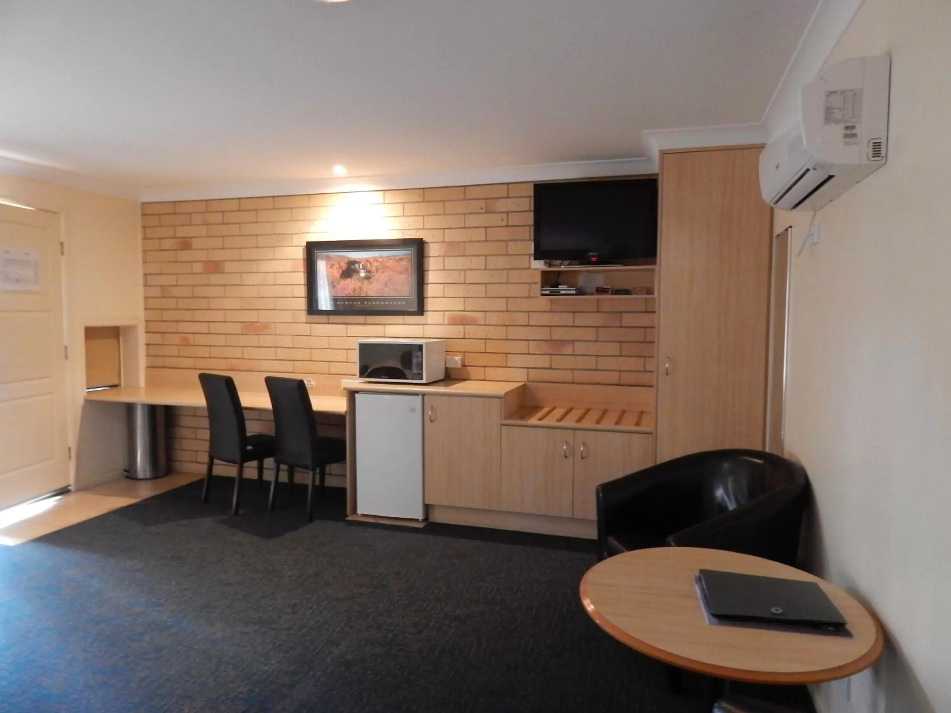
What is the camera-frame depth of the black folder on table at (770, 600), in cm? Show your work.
Opposite edges: (699, 594), (839, 611)
Actual size parallel to the image plane ≈ 36.1 cm
Size in pixels = √((839 − 699)² + (611 − 594)²) = 141 px
Focal length ≈ 640 px
Distance from the camera = focal length × actual size ÷ size in pixels = 640 × 36.1 ÷ 141 = 163.9 cm
